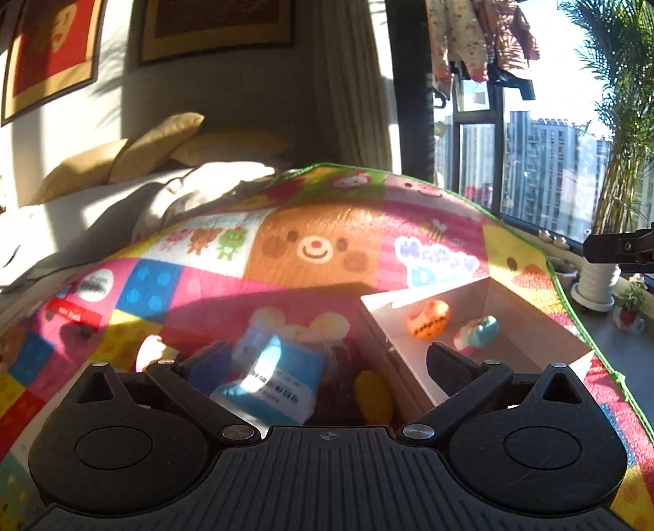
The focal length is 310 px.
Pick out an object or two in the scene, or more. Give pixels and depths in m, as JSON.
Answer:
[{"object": "box", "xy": [511, 323], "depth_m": 0.338}, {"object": "blue pouch", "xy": [274, 380], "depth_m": 0.247}, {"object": "pumpkin", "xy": [429, 319], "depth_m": 0.347}, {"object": "mat", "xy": [311, 249], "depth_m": 0.456}]

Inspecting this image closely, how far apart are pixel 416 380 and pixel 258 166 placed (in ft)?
2.694

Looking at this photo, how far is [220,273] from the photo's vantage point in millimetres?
435

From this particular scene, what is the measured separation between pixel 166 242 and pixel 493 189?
9.281ft

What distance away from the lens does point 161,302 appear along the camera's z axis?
40.6cm

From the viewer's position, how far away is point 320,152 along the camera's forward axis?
109.2cm

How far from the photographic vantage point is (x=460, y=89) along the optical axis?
2.517 m

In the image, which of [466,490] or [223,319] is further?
[223,319]

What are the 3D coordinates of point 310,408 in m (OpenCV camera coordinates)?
(-0.015, 0.120, 0.244)

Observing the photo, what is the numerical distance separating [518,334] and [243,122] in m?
1.148

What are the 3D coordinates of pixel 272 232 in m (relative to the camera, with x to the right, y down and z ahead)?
(-0.086, -0.058, 0.468)

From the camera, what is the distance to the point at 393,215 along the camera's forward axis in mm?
497

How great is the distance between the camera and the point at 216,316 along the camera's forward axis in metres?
0.408

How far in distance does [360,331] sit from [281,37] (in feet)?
4.120

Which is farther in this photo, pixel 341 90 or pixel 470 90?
pixel 470 90

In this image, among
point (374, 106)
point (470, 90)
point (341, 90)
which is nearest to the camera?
point (374, 106)

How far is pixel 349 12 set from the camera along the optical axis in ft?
2.261

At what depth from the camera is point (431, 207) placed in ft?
1.708
